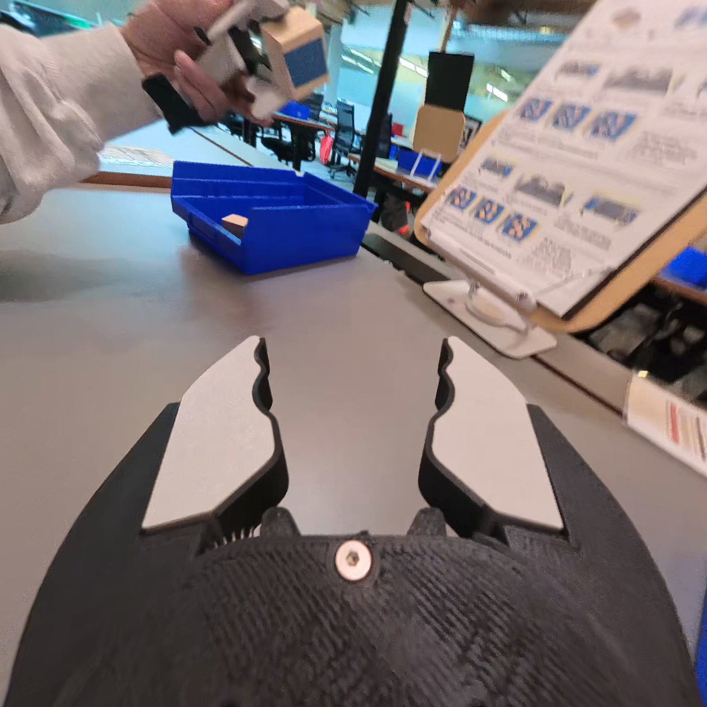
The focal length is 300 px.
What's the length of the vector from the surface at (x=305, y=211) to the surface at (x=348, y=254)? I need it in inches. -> 6.8
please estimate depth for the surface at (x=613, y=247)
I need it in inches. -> 13.3
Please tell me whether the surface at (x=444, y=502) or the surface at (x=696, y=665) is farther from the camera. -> surface at (x=696, y=665)
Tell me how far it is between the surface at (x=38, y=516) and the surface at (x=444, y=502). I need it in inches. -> 9.6
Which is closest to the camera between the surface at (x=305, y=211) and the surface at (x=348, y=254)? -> surface at (x=305, y=211)
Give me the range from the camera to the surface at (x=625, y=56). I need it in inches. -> 14.7
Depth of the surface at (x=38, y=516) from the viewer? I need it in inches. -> 7.0
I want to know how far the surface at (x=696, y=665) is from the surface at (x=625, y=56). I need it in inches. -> 24.4
